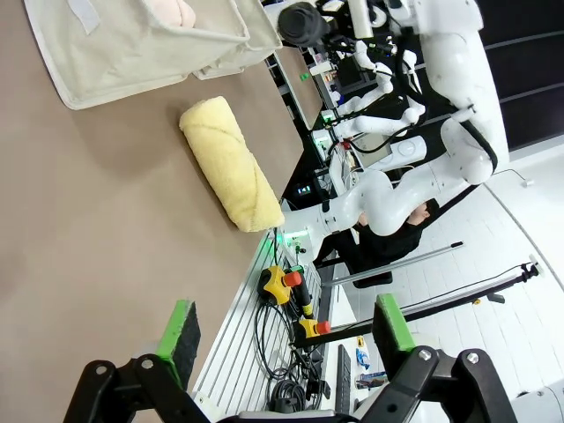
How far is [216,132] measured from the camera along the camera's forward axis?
17.07 inches

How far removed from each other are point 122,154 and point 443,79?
0.547m

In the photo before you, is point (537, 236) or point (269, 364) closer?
point (269, 364)

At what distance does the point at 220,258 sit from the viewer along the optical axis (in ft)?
1.464

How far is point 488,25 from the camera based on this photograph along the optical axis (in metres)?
3.039

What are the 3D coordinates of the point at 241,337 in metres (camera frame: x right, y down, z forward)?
(-0.089, 0.269, 0.669)

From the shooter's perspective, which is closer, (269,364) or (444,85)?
(444,85)

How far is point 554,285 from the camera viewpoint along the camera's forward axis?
6.756ft

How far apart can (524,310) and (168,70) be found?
3.006 m

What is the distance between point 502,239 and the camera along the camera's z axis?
110.86 inches

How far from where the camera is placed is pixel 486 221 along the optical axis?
3.147 metres

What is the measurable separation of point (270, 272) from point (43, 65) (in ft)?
2.329

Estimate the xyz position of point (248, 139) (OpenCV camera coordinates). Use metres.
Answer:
(-0.069, -0.164, 0.669)

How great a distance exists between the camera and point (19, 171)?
20.1cm

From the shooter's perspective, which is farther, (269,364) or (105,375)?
(269,364)

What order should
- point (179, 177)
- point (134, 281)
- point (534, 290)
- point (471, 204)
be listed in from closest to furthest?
point (134, 281), point (179, 177), point (534, 290), point (471, 204)

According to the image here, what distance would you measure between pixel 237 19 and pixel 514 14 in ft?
15.253

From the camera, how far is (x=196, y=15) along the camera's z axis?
17.40 inches

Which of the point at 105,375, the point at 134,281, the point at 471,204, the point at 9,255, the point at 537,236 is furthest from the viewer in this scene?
the point at 471,204

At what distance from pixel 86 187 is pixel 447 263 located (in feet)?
11.071

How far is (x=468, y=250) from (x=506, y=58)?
107.07 inches

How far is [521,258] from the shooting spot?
2.495 metres

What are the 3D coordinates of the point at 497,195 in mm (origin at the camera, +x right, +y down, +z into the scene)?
(2715, -265, 3375)
